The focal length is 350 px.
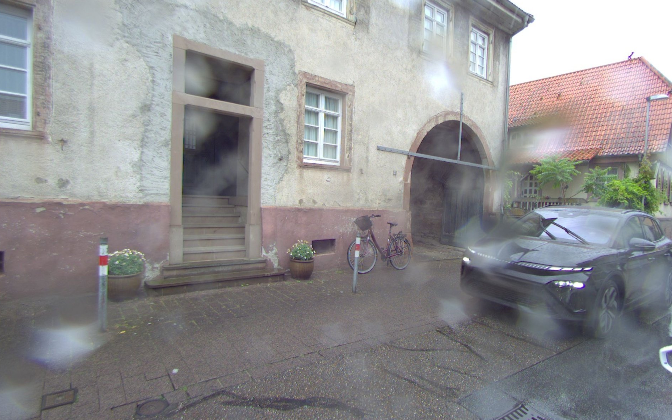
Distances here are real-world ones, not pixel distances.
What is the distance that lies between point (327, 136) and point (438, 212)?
6.49 metres

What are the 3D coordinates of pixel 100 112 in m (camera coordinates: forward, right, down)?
(4.77, -3.20, -1.27)

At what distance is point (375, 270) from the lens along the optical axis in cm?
746

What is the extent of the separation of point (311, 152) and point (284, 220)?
1543 millimetres

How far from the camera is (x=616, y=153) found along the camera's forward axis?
54.5ft

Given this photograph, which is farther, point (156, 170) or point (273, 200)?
point (273, 200)

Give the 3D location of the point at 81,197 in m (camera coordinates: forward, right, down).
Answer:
(4.67, -3.39, -0.17)

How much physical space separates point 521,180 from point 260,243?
61.6 feet

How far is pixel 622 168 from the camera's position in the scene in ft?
54.8

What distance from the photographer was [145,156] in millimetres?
5135

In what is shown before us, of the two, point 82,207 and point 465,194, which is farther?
point 465,194

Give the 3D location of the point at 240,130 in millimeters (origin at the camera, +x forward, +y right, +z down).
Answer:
(7590, -2078, -1648)

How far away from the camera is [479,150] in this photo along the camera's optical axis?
10596 millimetres

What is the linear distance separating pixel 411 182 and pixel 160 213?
32.4 ft

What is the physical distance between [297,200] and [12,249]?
404cm

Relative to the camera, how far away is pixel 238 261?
19.4 ft

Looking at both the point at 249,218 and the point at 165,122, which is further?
the point at 249,218

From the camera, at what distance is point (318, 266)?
7.00 m

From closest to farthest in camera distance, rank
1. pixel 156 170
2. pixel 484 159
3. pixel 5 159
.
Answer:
pixel 5 159 → pixel 156 170 → pixel 484 159

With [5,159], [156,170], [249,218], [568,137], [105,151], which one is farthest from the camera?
[568,137]

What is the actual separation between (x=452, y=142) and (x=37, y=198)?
10.9 m

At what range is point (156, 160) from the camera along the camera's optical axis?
5.21 m

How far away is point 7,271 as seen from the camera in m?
4.24
